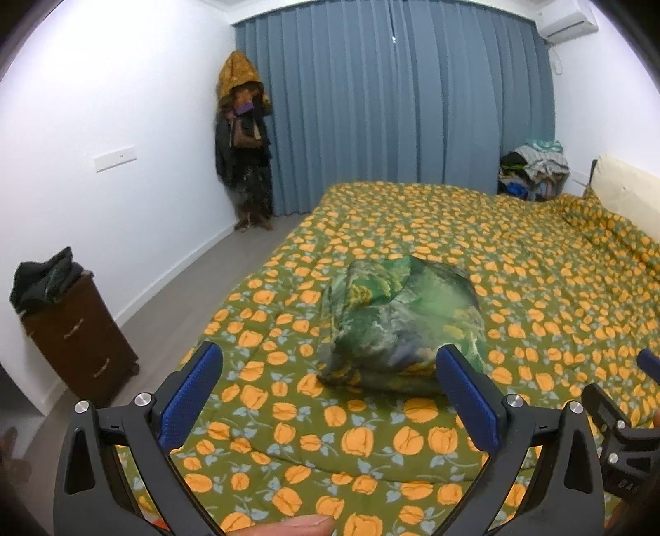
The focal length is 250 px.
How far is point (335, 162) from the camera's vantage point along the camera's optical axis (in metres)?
2.285

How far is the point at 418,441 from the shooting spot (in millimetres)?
264

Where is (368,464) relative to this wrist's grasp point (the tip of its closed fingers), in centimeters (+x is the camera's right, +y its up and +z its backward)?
(5.0, -20.1, -11.7)

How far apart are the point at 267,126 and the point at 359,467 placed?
8.890 feet

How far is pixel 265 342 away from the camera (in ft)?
1.520

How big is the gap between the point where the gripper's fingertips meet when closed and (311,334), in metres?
0.360

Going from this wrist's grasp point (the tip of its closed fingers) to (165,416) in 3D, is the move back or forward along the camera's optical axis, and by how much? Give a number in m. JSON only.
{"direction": "back", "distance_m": 0.071}

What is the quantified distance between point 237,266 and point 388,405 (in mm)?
1674

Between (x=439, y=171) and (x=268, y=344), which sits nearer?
(x=268, y=344)

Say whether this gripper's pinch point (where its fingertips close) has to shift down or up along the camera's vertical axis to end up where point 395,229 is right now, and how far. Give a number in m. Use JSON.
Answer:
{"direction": "up", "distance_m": 0.199}

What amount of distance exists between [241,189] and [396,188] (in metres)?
1.464

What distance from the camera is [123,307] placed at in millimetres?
1249

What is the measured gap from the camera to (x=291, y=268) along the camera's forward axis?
712mm

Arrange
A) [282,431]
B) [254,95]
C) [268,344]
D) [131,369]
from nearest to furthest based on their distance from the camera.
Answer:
[282,431], [268,344], [131,369], [254,95]

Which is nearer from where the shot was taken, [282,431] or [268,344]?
[282,431]

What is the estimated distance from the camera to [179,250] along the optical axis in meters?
1.768

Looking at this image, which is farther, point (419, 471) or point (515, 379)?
point (515, 379)

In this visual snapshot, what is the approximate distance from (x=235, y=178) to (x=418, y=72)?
1.948 meters

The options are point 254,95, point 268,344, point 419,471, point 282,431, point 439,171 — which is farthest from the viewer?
point 439,171

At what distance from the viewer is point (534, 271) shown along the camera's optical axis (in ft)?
2.074

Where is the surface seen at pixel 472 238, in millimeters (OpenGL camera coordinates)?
(535, 131, -837)

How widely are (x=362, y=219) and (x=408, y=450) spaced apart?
34.96 inches

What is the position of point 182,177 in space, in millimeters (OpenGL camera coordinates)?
(-1156, 757, -1677)

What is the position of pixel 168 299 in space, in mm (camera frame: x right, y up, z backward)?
(-1064, -173, -1461)

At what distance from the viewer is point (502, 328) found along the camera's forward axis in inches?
17.20

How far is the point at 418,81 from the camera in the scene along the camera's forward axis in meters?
1.674

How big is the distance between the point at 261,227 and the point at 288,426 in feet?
7.617
